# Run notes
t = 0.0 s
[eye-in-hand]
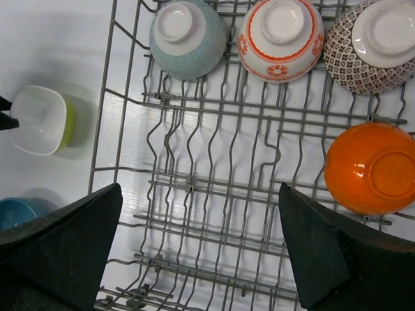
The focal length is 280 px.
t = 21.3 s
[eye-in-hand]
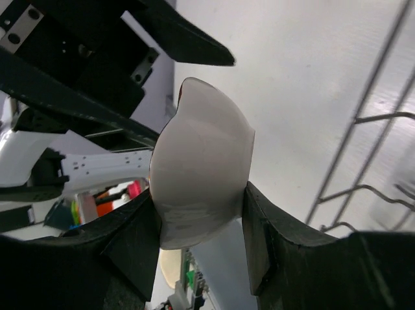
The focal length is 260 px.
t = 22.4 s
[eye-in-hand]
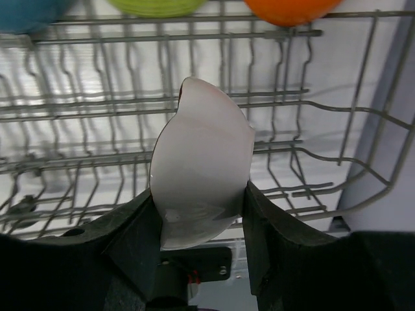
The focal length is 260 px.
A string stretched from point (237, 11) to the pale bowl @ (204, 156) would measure 17 cm.
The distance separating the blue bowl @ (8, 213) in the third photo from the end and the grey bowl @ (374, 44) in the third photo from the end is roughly 59 cm.
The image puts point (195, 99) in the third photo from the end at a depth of 40 cm.
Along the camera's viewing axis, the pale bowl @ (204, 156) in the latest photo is 12 cm out.
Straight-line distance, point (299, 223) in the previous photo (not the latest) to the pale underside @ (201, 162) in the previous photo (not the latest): 5 cm.
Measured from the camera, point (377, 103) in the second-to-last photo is 27 cm away.
